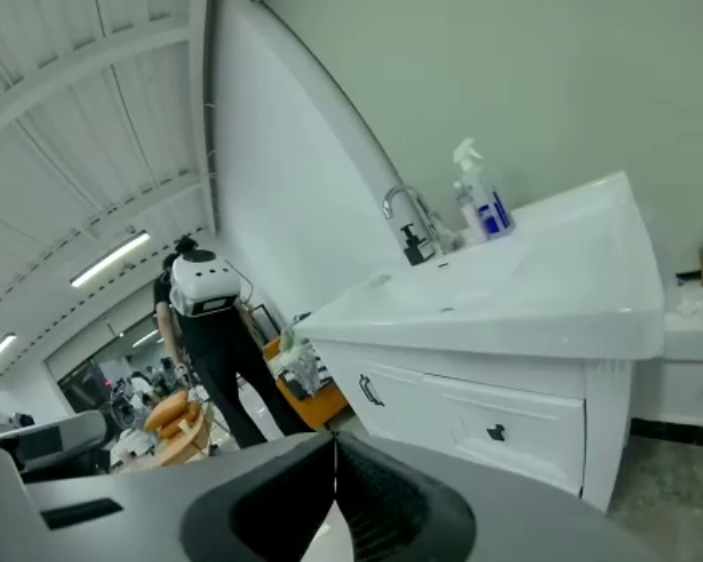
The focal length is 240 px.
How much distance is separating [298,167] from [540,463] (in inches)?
59.90

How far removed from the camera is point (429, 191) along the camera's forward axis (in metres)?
0.999

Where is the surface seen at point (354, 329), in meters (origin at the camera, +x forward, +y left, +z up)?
(0.500, -0.007, -0.101)

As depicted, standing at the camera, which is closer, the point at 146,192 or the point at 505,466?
the point at 505,466

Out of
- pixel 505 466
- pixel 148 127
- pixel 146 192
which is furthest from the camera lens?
pixel 146 192

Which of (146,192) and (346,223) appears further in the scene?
(146,192)

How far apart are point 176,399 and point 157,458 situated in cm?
51.6

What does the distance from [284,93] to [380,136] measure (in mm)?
547

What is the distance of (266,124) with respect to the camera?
1321 mm

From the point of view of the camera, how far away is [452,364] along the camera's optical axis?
37.2 cm

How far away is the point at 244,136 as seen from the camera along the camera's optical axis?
5.325 ft

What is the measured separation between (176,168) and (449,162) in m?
3.016

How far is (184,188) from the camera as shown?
8.509ft

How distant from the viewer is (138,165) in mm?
1922

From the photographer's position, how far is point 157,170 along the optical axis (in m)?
2.200

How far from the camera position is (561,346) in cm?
17.8

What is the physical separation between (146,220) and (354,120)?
10.432ft

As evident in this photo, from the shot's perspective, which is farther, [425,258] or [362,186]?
[362,186]

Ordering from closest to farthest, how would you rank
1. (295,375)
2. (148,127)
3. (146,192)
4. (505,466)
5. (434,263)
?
(505,466)
(434,263)
(295,375)
(148,127)
(146,192)

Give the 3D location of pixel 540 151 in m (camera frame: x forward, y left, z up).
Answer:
(0.615, -0.581, 0.418)

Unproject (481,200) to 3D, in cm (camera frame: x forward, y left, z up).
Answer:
(57.4, -32.8, 20.9)

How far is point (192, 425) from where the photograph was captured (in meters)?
1.457

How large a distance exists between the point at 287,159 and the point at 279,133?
154 mm
